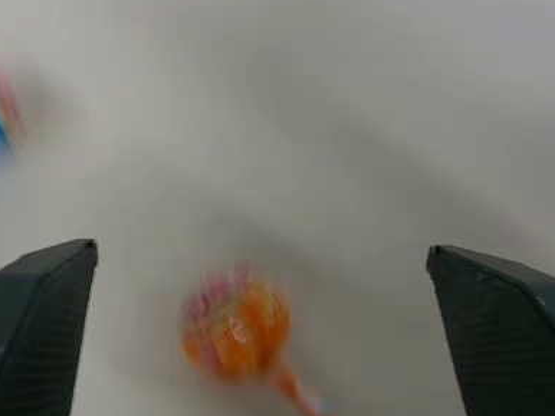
Give me the range from the camera to the surface at 450,290. Measure in cm.
9.8 centimeters
How much is the distance from the surface at 518,297 to the surface at 207,277 in cm?
7.8 centimeters
I'd like the distance from the camera to the surface at 518,297. Measure in cm.
7.7 centimeters
What's the depth of the surface at 522,346 in this frame in cm?
7.5 centimeters
